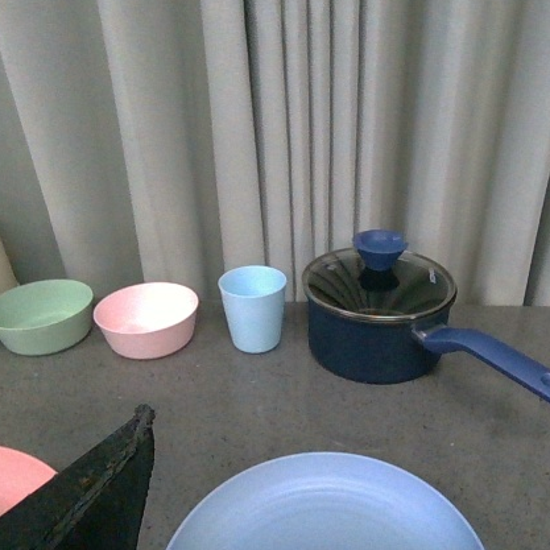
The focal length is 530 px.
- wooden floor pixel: Not in the image.
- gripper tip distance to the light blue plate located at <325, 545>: 32 centimeters.
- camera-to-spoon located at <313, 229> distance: Not in frame.
